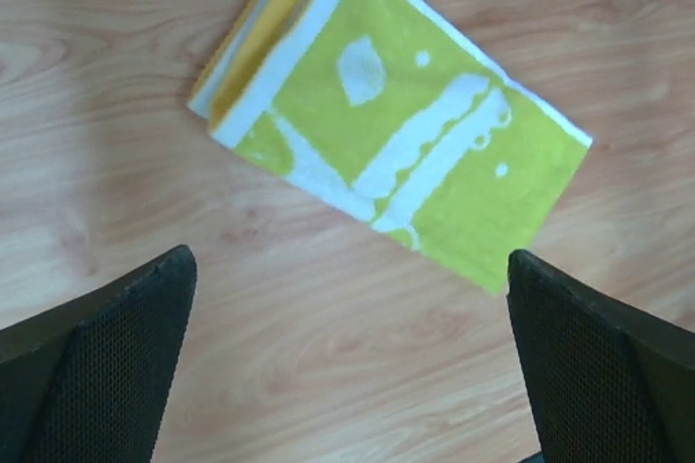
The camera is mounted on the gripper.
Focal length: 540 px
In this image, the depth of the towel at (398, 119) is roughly 31.8 cm.
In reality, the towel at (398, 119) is 12.8 cm wide.
